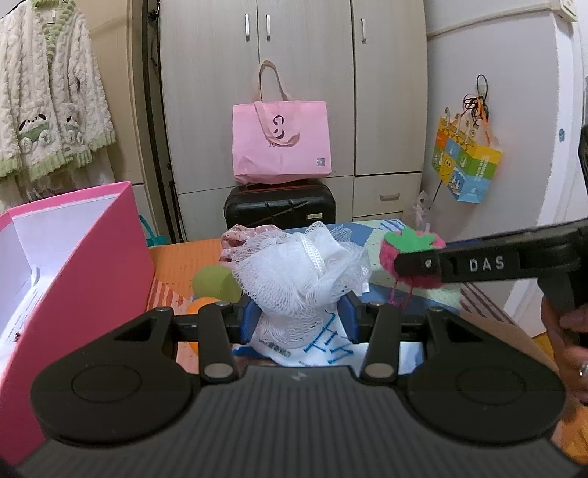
Q1. From the camera's point of view, which is nearer: point <521, 200> or point <65, 253>?
A1. point <65, 253>

Q2. Tell me the distance from the camera to point <429, 81>. (in cm) Number only.
A2. 96.4

Q3. What is the depth value of point <314, 205> (cm)? Number only.
A3. 84.8

